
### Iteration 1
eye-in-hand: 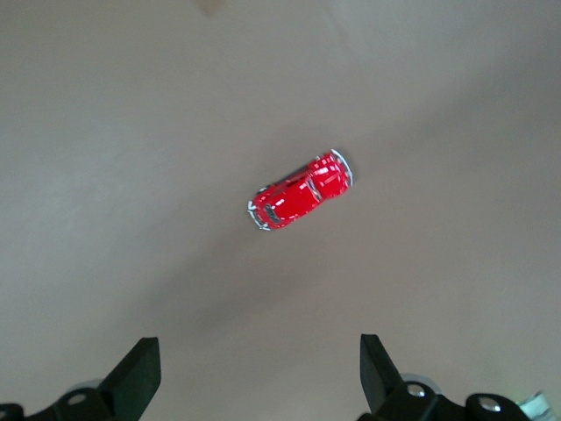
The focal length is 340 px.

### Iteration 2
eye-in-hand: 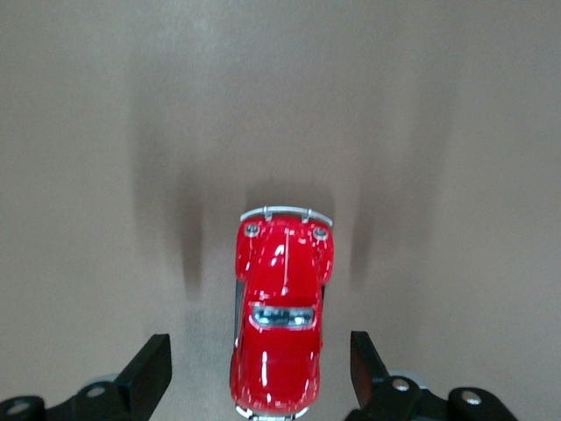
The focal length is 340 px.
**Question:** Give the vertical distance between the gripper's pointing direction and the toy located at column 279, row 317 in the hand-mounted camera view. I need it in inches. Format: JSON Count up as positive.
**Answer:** {"up_in": 0.7}

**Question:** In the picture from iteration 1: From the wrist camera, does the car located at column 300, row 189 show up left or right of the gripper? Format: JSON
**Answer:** {"result": "right"}

